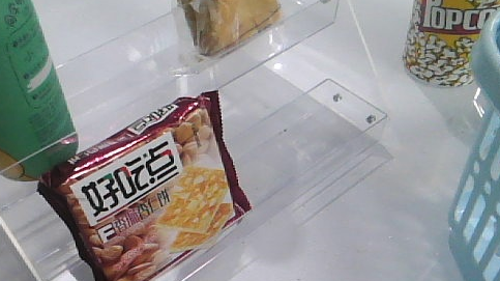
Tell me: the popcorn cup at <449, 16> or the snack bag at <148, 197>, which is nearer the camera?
snack bag

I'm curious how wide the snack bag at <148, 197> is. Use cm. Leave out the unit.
13.3

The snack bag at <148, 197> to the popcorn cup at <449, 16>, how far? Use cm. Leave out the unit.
35.1

